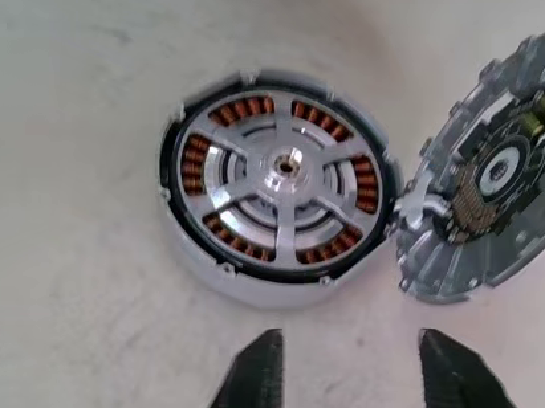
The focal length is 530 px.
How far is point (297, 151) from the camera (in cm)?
19.2
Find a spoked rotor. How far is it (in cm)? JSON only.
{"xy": [279, 187], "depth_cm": 18.6}
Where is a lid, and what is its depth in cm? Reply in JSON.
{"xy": [519, 163], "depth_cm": 14.7}
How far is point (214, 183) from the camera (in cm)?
18.3
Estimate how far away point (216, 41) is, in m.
0.243
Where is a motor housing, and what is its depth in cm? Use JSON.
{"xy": [202, 258], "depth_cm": 17.6}
